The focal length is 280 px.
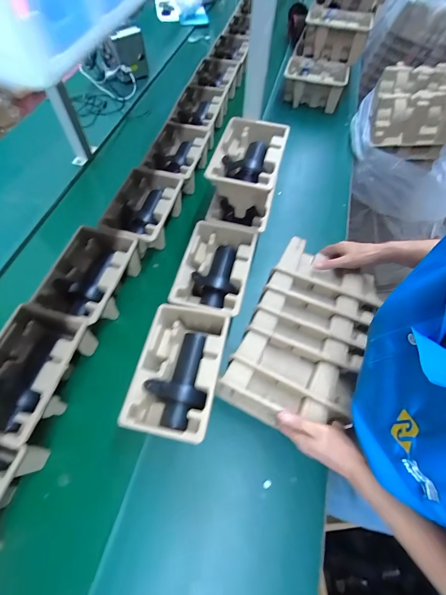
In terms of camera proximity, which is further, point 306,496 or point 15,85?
point 306,496

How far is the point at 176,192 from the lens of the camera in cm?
72.1

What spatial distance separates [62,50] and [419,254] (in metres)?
0.550

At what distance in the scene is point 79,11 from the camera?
0.116m

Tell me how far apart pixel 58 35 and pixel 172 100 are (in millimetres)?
1543

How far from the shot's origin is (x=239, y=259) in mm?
609

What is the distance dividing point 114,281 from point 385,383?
0.515 meters

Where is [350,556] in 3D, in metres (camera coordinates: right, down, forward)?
(0.383, 0.776, 0.828)

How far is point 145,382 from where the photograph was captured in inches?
19.35

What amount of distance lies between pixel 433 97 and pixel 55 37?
3.386 feet

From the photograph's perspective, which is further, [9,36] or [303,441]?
[303,441]

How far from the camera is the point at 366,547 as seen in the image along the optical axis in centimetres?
83.9

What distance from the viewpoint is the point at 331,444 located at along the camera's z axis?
1.242 ft

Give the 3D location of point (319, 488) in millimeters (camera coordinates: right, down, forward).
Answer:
(172, 341, 493)

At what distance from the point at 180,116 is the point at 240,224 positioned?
1.602 feet

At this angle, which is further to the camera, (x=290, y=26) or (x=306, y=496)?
(x=290, y=26)

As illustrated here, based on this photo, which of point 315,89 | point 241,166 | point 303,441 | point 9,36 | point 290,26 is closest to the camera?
point 9,36

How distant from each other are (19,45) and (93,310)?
511 mm

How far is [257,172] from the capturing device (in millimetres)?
623

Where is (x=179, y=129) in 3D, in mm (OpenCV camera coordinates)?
(-133, -513, 847)

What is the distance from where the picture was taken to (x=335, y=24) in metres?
0.963

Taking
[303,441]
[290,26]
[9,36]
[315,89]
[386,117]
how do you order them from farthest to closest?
[290,26] > [315,89] > [386,117] > [303,441] > [9,36]

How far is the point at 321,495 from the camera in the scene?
489 millimetres
